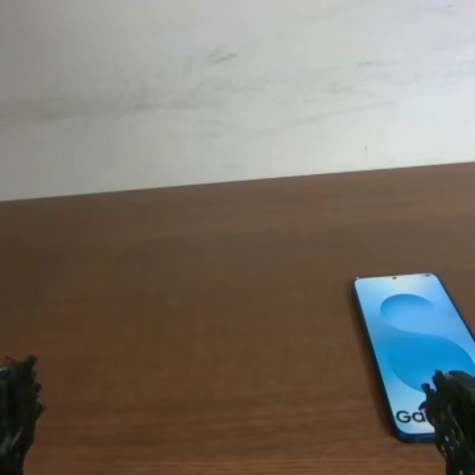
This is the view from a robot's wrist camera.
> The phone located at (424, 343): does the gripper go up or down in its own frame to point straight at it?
You'd move down.
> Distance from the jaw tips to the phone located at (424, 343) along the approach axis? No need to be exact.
0.18 m in the pointing direction.
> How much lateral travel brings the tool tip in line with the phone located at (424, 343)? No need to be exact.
That's 0.13 m to the right.
